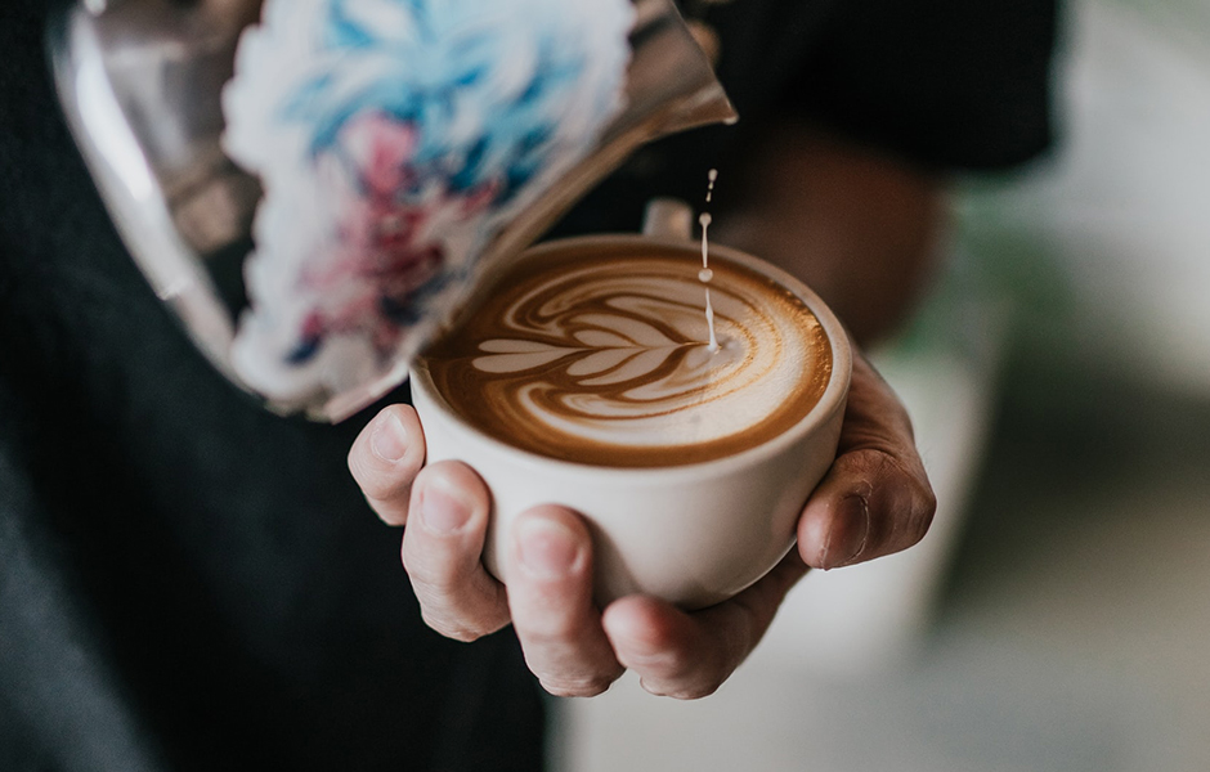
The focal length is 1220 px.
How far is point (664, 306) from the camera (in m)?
0.332
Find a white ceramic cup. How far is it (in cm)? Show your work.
Location: (659, 506)
Edges: (428, 459), (825, 471)
Apparent size = √((825 - 428)² + (471 - 459)²) = 397 px
Actual size ≈ 8.8 cm
Depth = focal length · actual size / apparent size = 1220 · 8.8 / 397 = 27.0 cm
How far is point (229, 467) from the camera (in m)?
0.359
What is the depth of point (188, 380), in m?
0.347
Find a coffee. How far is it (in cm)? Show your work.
Location: (632, 358)
Edges: (420, 358), (829, 358)
Apparent size = 829 - 420 = 409 px
Actual size ≈ 10.4 cm
Depth = focal length · actual size / apparent size = 1220 · 10.4 / 409 = 31.0 cm
